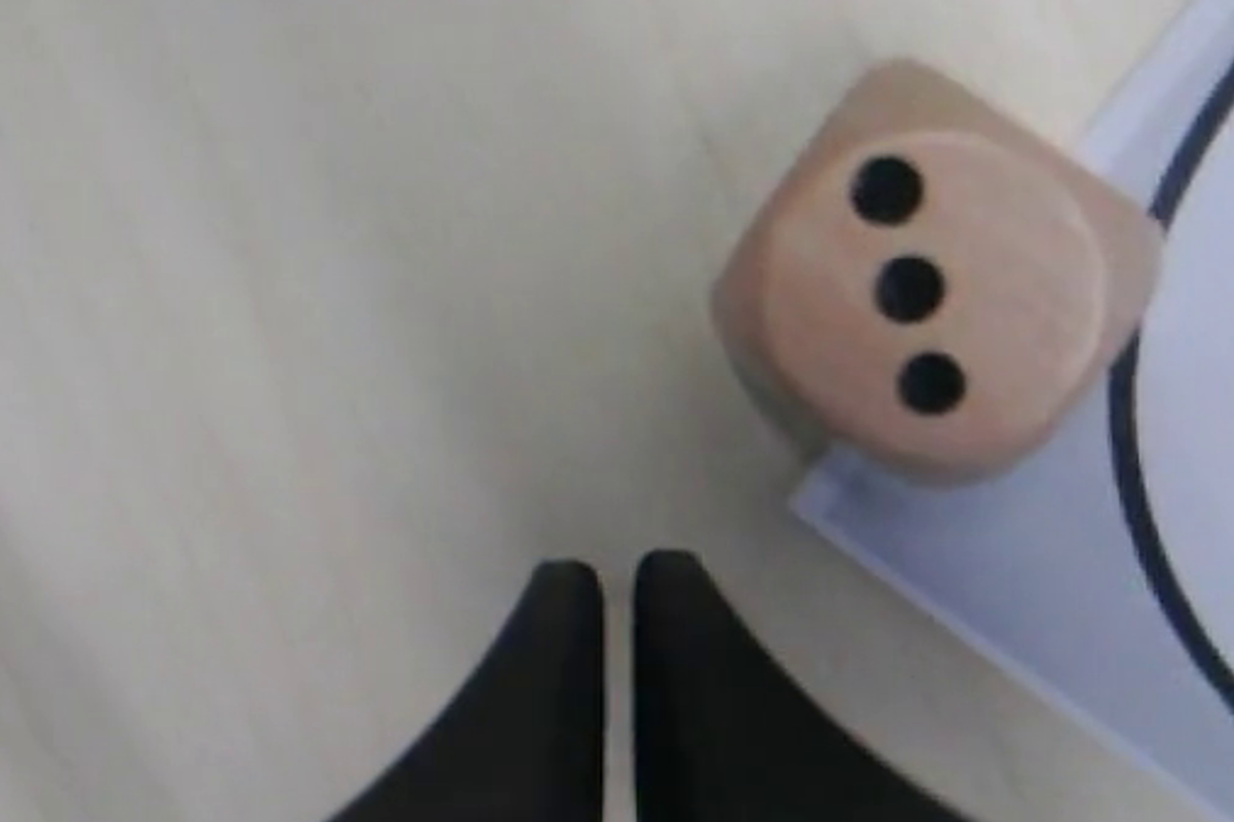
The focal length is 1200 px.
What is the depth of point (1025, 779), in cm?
13.3
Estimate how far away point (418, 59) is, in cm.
13.3
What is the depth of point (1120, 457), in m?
0.125
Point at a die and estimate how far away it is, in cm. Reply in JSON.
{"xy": [937, 281], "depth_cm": 9.9}
